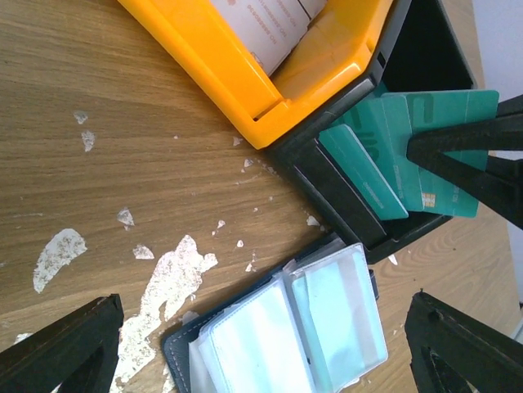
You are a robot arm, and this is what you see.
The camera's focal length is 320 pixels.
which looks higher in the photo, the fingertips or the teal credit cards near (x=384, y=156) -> the teal credit cards near (x=384, y=156)
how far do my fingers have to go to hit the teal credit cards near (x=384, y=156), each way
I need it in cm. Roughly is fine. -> right by 8 centimetres, up by 1 centimetre, forward by 12 centimetres
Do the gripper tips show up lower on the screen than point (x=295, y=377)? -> no
